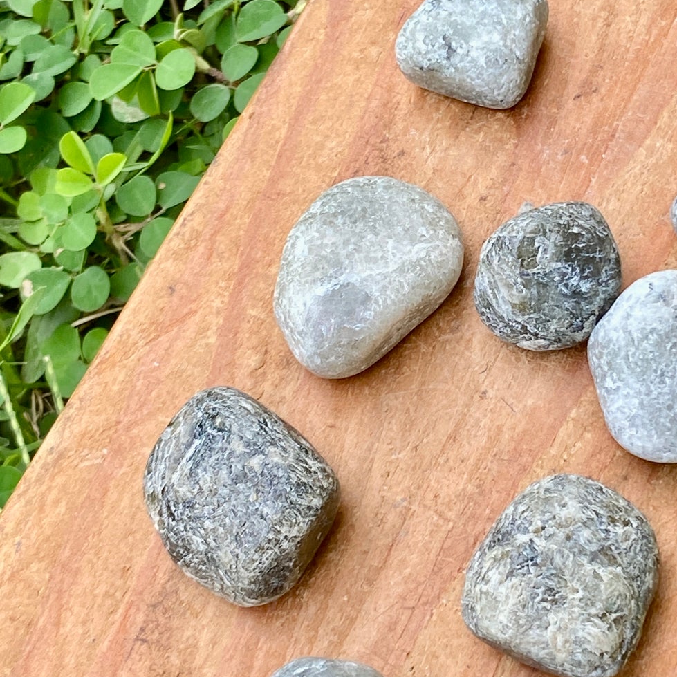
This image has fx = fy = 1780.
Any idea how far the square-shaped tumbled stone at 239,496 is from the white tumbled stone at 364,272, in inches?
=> 1.3 in or so.
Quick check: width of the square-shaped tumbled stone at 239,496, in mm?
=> Approximately 23 mm.
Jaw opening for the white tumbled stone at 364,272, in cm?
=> 2.1 cm wide.
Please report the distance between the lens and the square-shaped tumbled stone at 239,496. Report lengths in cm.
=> The depth is 22.9 cm.
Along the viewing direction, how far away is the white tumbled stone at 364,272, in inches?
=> I'd estimate 9.2 in.
